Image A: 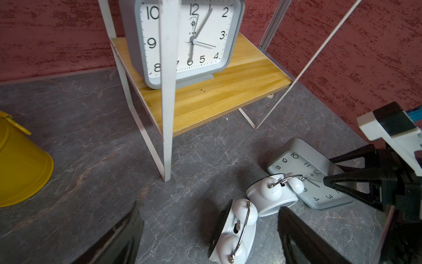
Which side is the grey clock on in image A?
right
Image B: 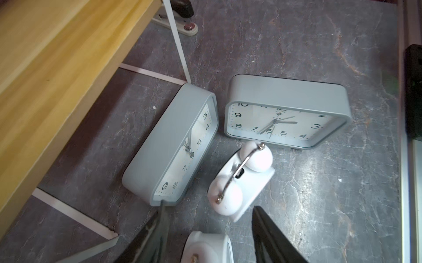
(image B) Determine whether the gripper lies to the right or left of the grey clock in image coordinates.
left
